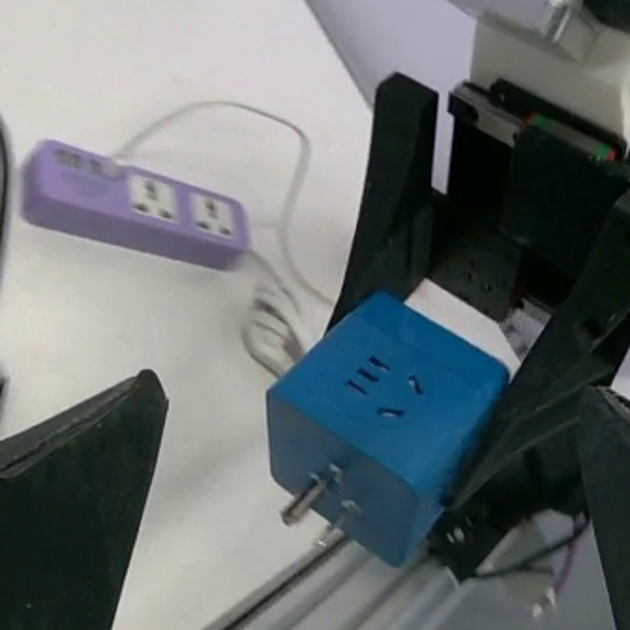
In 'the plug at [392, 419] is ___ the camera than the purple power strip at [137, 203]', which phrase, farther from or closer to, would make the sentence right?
closer to
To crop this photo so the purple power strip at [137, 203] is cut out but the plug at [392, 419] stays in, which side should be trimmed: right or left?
left
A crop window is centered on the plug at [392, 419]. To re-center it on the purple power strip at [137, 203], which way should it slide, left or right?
left
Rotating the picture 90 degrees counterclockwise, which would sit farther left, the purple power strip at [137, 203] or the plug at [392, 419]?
the purple power strip
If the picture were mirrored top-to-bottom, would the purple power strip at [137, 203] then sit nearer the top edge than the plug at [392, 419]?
no
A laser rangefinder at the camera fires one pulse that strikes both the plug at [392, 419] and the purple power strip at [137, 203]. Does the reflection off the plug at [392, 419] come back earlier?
yes
